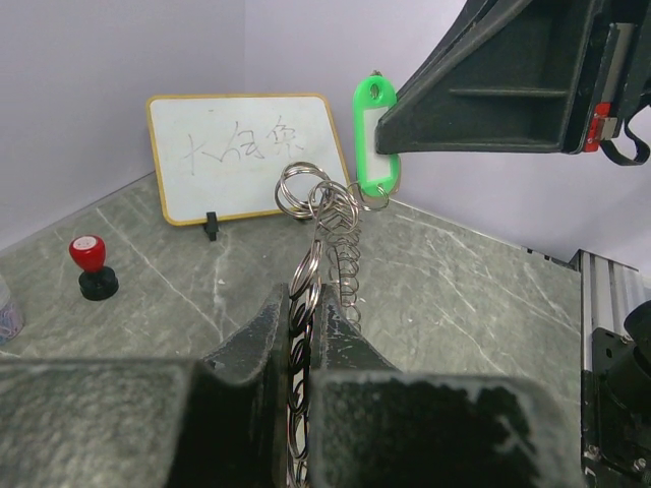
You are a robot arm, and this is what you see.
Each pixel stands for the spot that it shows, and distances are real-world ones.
Tell me the distance between point column 333, row 350 and point column 64, row 154.
62.5 cm.
Tell me the distance between point column 385, row 314 and point column 445, row 127.
37.8 cm.
Tell me the distance between point column 230, row 42 and point column 526, row 186.
59.7 cm.
If I'm looking through this camera, how far away is point column 333, row 350?
8.3 cm.
Give me the depth of point column 64, row 154.
56.1 cm.
